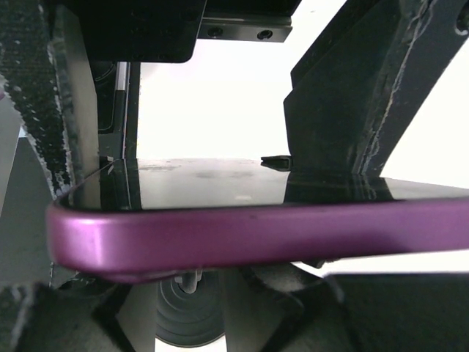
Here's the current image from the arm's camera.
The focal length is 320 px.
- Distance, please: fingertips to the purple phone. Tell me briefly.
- About 9.1 centimeters from the purple phone.
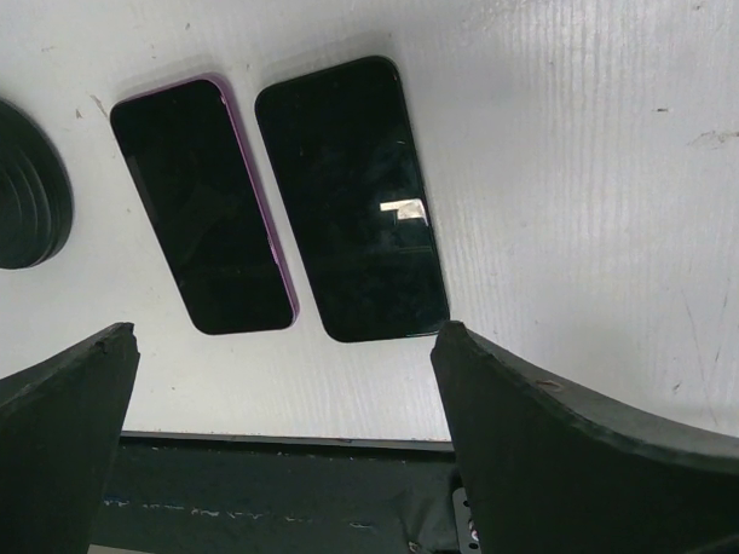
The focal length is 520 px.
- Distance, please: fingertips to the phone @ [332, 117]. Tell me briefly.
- About 13.6 centimeters from the phone @ [332, 117].
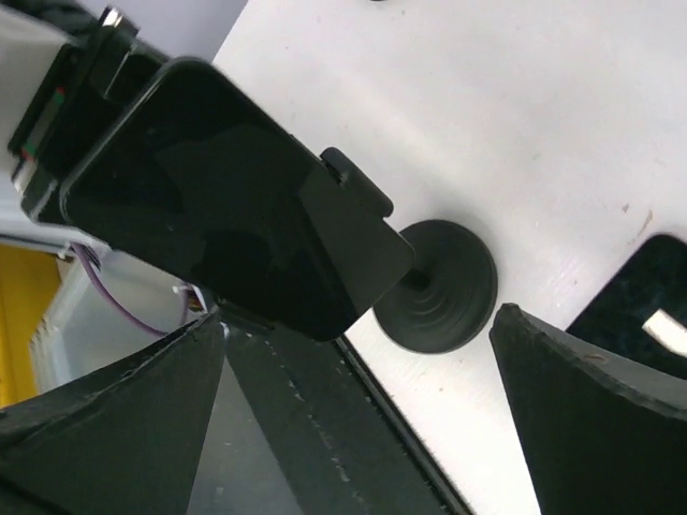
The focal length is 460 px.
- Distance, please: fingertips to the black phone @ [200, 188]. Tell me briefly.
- About 7.1 centimeters from the black phone @ [200, 188].
